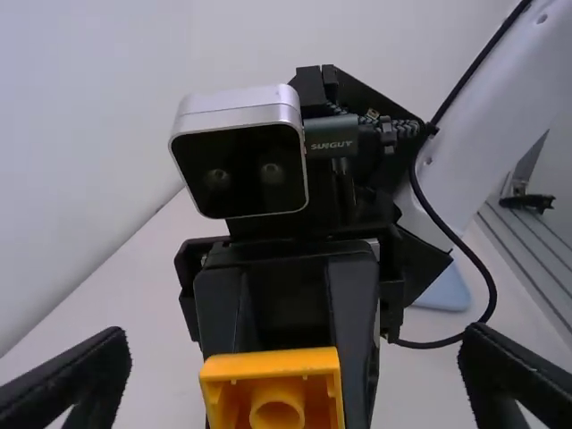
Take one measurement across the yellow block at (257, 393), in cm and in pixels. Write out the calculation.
Real size: about 3.5 cm
Edges: (204, 397), (340, 387)
Apparent size = sqrt((340 - 204)^2 + (397 - 387)^2) = 136 px
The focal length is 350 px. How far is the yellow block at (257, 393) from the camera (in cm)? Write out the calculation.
Distance from the camera = focal length * real size / apparent size = 350 * 3.5 / 136 = 9.0 cm
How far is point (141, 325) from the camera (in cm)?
43.4
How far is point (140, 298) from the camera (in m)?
0.478
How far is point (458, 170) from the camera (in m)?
0.220
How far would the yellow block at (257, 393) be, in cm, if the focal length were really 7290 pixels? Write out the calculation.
Distance from the camera = focal length * real size / apparent size = 7290 * 3.5 / 136 = 187.6 cm
